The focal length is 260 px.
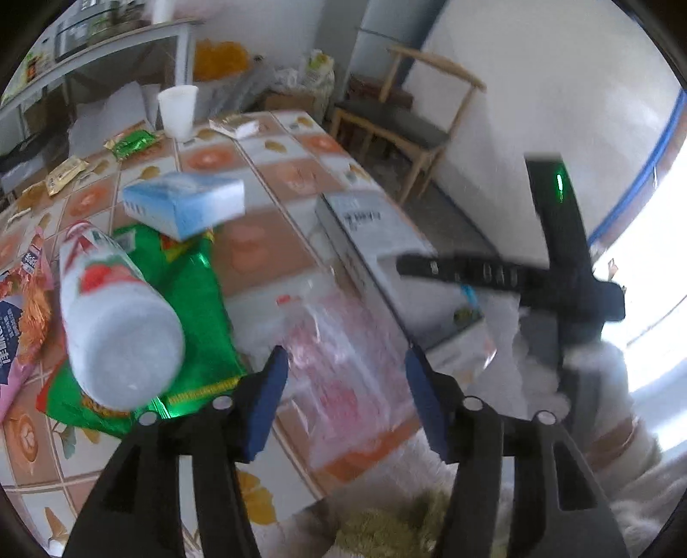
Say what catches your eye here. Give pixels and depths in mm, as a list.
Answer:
- white strawberry-drink bottle [116,318]: 77 mm
- blue-white box [185,204]: 154 mm
- green snack bag [193,309]: 147 mm
- white cup [178,110]: 295 mm

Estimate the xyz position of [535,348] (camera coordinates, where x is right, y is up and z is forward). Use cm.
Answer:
(12.9, -4.1, 13.9)

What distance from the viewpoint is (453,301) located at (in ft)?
0.716

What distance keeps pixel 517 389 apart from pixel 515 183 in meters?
0.919

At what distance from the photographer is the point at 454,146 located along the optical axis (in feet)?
3.912

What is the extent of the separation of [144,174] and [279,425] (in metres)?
0.362

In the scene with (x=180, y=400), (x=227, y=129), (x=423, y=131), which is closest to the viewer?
(x=180, y=400)

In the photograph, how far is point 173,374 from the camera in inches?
4.34

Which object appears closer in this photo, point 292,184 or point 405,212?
point 292,184

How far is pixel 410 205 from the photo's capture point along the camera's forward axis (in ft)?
3.973

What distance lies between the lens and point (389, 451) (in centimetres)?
16.2

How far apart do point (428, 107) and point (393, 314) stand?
1601 millimetres

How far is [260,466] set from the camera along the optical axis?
0.136 metres

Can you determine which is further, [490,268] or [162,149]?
[162,149]

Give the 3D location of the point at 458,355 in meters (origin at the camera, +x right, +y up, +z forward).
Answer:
(0.095, -0.056, 0.198)

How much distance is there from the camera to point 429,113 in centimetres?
126.7

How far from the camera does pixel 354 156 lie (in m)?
1.365

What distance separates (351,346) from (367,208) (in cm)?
14.5
